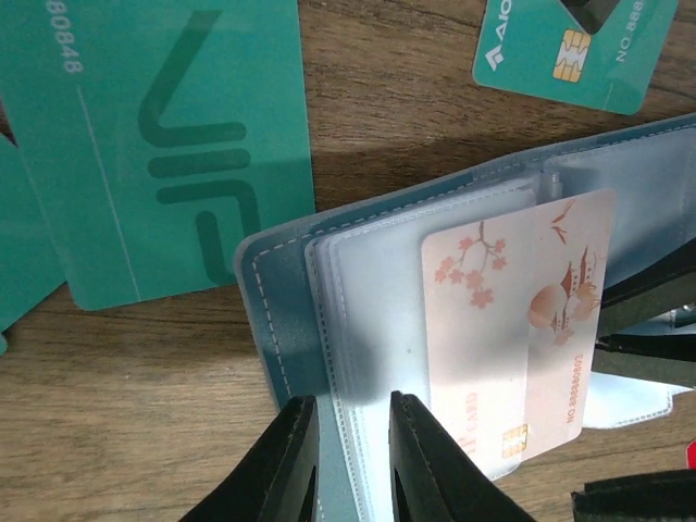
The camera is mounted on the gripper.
**To push the teal VIP card located at (x=158, y=111) off the nearer of the photo's left and right edges, which side of it do I poke, right or left?**
right

**Were this image turned on its side counterclockwise, would the teal VIP card located at (x=158, y=111) be shown above or below the teal numbered card located at (x=29, y=269)?**
above

**If this photo were turned upside down, which would then appear higher in it: the teal VIP card located at (x=158, y=111) or the teal numbered card located at (x=29, y=269)?**
the teal numbered card

